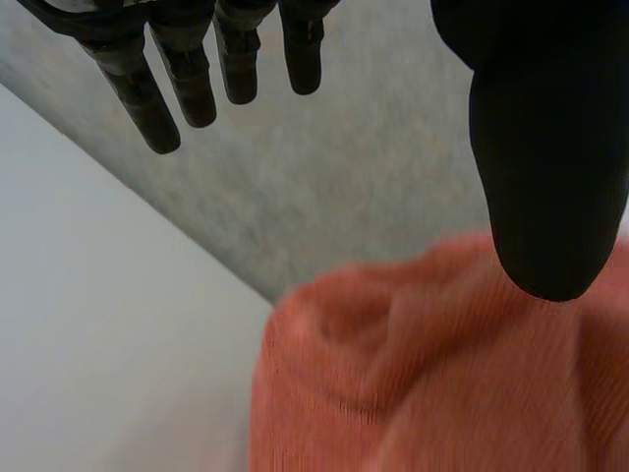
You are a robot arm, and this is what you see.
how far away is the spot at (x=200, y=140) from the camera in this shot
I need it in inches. Approx. 19.6 inches.
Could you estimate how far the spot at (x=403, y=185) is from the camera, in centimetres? Approx. 49.1 centimetres.
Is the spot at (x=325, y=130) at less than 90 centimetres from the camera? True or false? True.
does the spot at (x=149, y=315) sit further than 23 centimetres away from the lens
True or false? True.
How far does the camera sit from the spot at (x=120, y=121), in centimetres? Approx. 50.0 centimetres.
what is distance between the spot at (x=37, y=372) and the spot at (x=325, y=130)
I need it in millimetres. Approx. 385 millimetres.
